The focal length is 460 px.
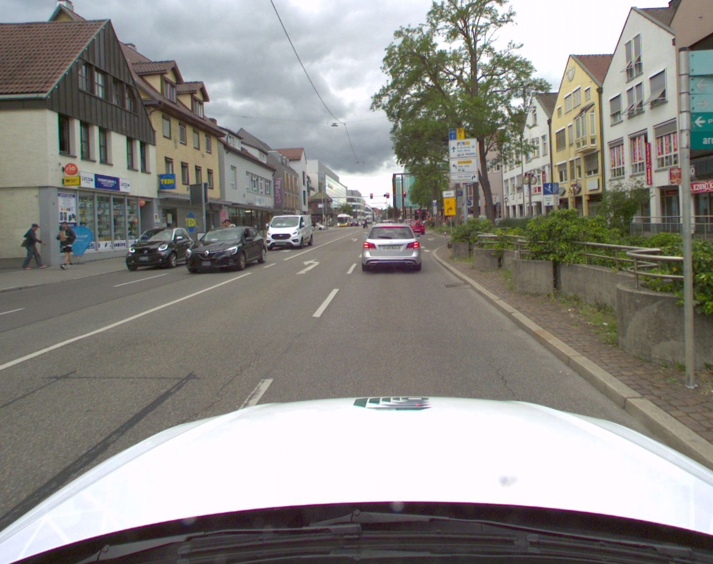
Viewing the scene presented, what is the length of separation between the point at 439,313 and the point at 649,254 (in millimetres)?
3535

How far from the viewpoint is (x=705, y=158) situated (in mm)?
20783

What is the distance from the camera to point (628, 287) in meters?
4.68

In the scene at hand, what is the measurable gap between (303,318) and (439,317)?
2148 mm

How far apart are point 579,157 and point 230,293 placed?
39.9 meters

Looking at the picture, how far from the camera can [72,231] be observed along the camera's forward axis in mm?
18378

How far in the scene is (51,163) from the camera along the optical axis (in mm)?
18994

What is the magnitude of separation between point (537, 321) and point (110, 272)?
16.0 m

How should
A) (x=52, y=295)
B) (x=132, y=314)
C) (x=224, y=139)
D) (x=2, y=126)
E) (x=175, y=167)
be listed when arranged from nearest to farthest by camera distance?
(x=132, y=314), (x=52, y=295), (x=2, y=126), (x=175, y=167), (x=224, y=139)

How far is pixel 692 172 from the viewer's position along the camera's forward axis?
71.3 feet

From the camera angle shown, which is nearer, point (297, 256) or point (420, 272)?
point (420, 272)

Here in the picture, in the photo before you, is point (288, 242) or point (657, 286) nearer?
point (657, 286)

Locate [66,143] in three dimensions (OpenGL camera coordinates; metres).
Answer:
(-12.58, 6.03, -20.29)

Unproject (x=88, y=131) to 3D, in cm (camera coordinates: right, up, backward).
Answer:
(-1238, 696, -2148)

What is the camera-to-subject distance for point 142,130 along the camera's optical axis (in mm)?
25625

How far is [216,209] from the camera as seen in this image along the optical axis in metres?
36.6

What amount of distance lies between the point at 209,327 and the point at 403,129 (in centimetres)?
2188

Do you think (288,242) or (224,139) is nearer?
(288,242)

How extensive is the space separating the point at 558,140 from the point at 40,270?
44.5 meters

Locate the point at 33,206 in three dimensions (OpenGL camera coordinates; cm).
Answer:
(-1284, 306, -1901)

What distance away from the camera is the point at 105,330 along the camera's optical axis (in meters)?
6.83

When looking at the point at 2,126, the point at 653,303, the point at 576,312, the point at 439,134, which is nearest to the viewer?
the point at 653,303

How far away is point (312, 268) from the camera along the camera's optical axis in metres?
15.3
